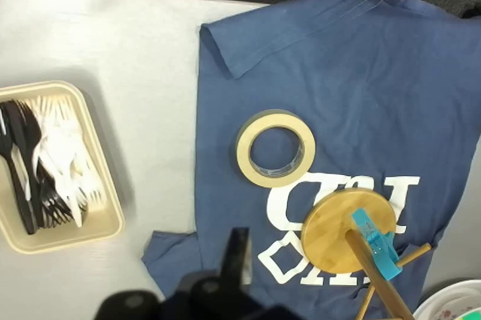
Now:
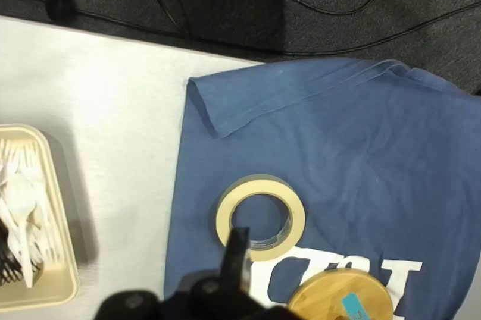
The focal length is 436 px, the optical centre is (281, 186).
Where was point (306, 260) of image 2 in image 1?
[318, 183]
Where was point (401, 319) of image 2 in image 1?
[403, 227]
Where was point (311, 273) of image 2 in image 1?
[322, 195]
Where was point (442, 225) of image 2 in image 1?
[436, 142]
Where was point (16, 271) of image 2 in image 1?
[66, 214]
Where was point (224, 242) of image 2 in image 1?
[245, 173]
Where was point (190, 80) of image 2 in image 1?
[203, 26]
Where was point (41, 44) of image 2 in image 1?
[62, 3]
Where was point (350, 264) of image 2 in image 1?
[356, 183]
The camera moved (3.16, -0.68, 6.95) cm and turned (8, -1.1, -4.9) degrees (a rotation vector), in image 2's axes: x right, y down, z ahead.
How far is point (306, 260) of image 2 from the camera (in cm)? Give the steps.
Match in image 1: (318, 183)
Lens distortion: small
Without the rotation = (318, 183) rotated by (-8, 1.1, 4.9) degrees = (324, 248)
Shift in x = 324 - 306 = 18 px
Pixels from centre = 324 - 281 = 43 px
Depth = (focal length × move right - pixels from centre × move ahead) / shift = (436 × 3.16 - 43 × 6.95) / 18 = (1377.76 - 298.85) / 18 = 1078.91 / 18 = 59.9 cm
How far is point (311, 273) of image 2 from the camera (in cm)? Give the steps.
Match in image 1: (322, 195)
Lens distortion: small
Without the rotation = (322, 195) rotated by (-8, 1.1, 4.9) degrees = (328, 260)
Shift in x = 328 - 311 = 17 px
Pixels from centre = 328 - 281 = 47 px
Depth = (focal length × move right - pixels from centre × move ahead) / shift = (436 × 3.16 - 47 × 6.95) / 17 = (1377.76 - 326.65) / 17 = 1051.11 / 17 = 61.8 cm
